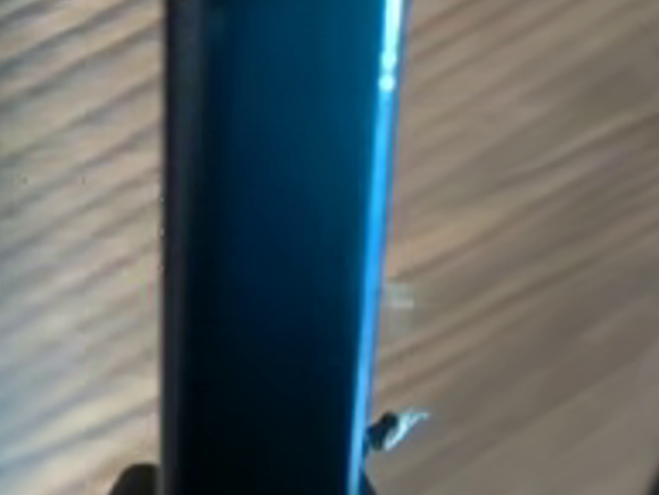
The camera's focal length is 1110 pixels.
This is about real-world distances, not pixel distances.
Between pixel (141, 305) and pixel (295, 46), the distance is 16 centimeters.
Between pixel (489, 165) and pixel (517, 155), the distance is 1 centimeter.
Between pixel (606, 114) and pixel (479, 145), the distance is 5 centimeters.
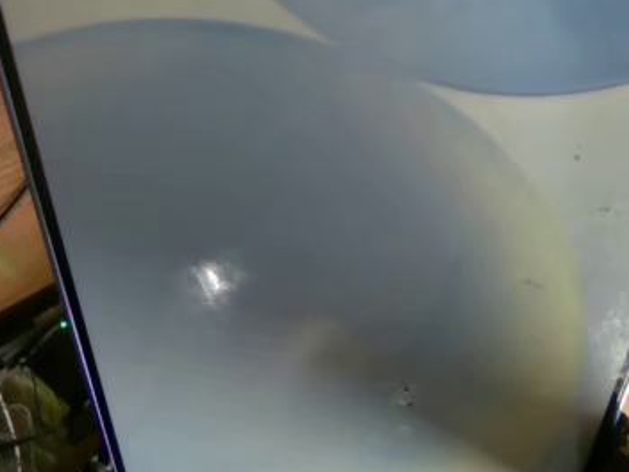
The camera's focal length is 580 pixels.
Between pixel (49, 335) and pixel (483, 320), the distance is 49 centimeters.
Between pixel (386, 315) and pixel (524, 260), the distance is 2 centimeters.
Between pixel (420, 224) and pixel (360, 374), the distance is 2 centimeters.
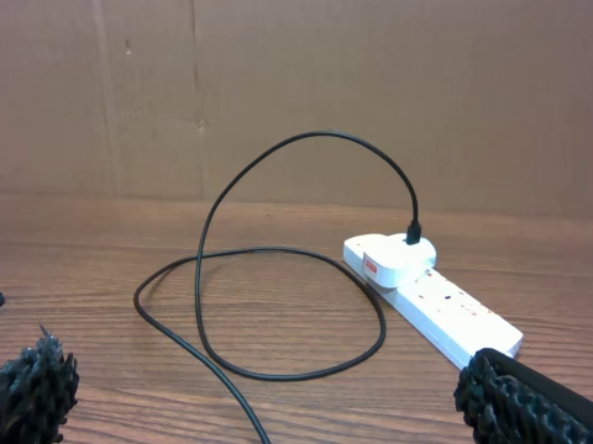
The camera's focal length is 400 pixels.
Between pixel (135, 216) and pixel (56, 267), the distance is 15 centimeters.
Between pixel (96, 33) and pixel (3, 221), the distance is 30 centimeters.
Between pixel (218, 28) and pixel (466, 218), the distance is 44 centimeters.
